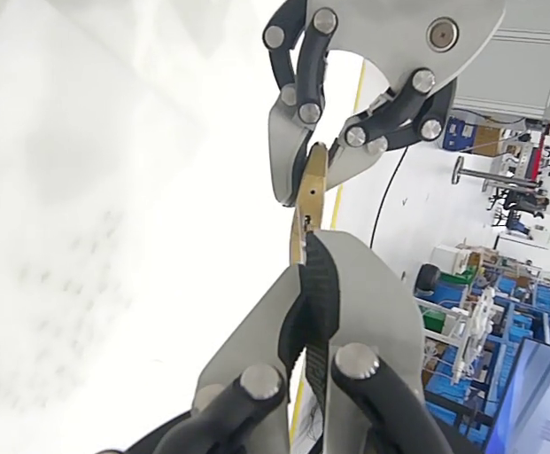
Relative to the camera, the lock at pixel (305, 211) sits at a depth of 7.2 inches.
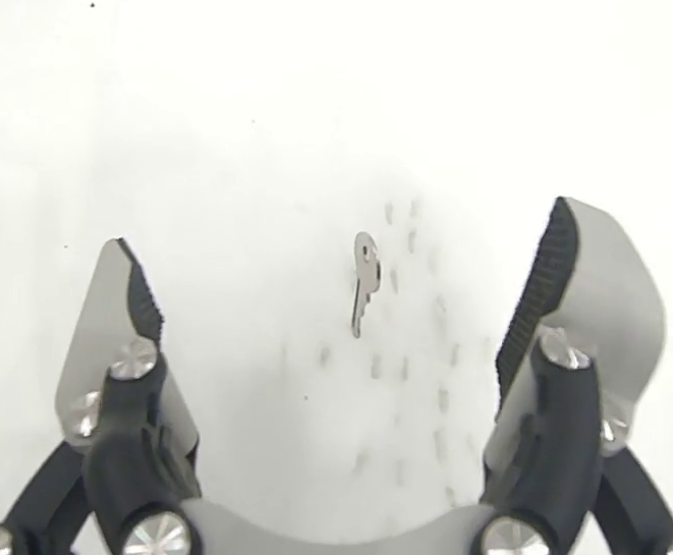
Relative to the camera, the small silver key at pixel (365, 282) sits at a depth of 6.8 inches.
